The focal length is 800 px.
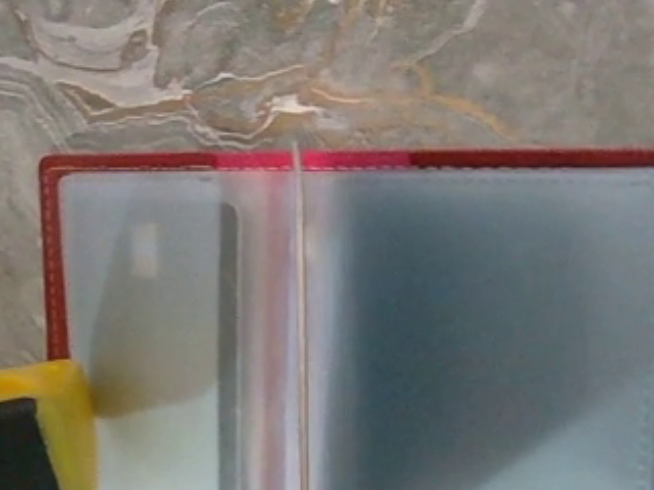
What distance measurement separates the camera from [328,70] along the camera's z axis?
0.148 metres

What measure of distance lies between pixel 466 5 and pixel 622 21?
0.025m

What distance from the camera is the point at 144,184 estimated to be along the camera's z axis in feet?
0.547

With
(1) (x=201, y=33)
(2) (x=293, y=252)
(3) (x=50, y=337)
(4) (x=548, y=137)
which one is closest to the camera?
(4) (x=548, y=137)

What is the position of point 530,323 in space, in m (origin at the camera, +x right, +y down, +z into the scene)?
(0.031, 0.012, 0.122)

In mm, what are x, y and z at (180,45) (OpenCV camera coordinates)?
(-31, -41, 169)

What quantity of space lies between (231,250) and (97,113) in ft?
0.186

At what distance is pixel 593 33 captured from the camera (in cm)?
12.0

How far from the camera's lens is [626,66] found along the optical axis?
11.8cm

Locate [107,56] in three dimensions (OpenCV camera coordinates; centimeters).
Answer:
(-5.0, -4.3, 18.3)

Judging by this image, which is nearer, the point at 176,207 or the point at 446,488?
the point at 446,488

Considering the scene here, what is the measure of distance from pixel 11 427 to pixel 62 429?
12 millimetres

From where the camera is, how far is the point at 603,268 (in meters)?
0.116

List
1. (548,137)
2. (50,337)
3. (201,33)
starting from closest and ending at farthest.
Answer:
(548,137)
(201,33)
(50,337)

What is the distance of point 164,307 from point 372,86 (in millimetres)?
62

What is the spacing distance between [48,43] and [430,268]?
11.9 cm

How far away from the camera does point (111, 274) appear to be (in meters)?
0.173

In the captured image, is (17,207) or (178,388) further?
(17,207)

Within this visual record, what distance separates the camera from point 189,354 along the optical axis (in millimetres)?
161

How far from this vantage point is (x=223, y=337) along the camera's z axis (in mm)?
155

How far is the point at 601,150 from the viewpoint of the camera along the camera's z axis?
4.68 inches

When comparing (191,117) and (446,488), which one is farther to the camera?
(191,117)
